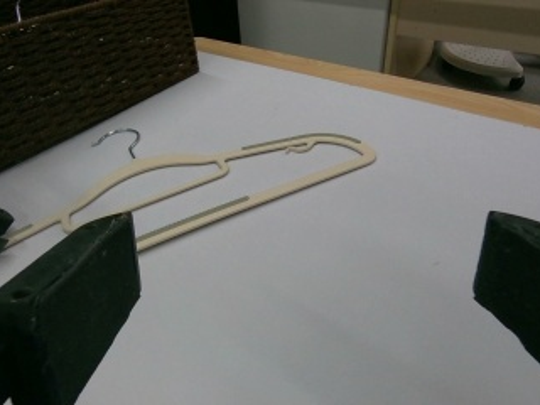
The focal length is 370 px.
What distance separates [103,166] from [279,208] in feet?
0.644

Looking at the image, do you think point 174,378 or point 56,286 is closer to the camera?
point 56,286

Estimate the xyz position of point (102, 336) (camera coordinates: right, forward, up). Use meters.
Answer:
(-0.035, 0.076, -0.028)

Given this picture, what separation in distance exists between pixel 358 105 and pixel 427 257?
0.229m

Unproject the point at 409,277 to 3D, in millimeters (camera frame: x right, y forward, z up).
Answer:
(94, 247, -51)

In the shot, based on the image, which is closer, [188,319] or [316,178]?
[188,319]

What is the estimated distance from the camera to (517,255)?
78 mm

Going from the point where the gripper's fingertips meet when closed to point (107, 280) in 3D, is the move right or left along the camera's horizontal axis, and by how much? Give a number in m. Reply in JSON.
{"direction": "left", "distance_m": 0.044}

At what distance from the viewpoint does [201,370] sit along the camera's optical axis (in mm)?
212

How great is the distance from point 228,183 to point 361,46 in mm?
1355

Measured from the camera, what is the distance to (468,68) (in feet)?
5.429

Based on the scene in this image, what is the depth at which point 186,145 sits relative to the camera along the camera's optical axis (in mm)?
393

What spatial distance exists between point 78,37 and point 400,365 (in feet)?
1.410

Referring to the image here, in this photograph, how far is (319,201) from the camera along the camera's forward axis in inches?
12.28

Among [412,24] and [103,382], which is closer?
[103,382]

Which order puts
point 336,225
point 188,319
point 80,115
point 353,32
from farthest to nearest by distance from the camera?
point 353,32 → point 80,115 → point 336,225 → point 188,319

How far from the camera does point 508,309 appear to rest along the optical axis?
0.082 m

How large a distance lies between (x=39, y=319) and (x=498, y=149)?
388 millimetres

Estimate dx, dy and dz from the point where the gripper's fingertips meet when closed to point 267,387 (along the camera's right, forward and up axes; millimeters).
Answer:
(-11, 90, -96)

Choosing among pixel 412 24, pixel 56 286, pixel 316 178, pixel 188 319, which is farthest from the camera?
pixel 412 24

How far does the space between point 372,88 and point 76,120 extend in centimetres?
37.0

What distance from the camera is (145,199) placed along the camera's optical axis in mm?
331

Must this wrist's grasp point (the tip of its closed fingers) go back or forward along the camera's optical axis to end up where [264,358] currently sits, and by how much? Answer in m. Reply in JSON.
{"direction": "forward", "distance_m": 0.102}

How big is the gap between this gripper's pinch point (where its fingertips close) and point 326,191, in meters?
0.213

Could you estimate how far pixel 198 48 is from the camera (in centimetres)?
65.0

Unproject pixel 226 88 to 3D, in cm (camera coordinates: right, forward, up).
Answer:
(-5.7, 49.2, 15.3)

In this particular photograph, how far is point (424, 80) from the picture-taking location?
1.754m
